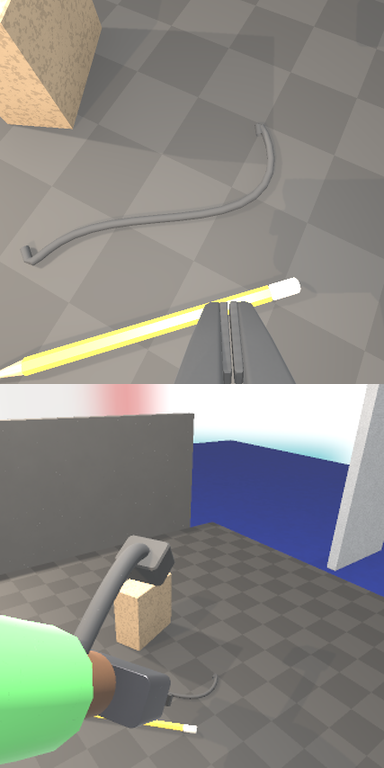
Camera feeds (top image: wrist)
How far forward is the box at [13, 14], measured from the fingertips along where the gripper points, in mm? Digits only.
84
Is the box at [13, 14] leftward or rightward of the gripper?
left
